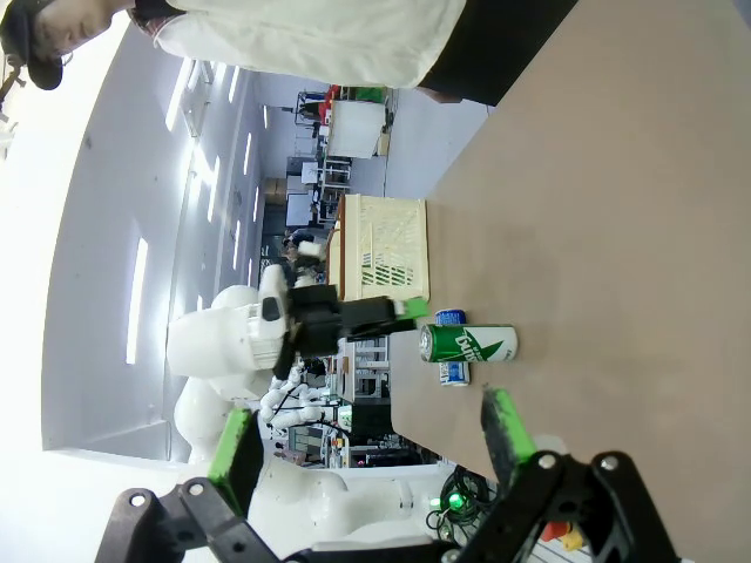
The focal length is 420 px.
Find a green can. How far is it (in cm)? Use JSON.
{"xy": [444, 343], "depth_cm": 55.7}
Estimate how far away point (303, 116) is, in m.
4.78
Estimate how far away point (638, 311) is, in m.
0.35
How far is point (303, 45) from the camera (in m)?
0.61
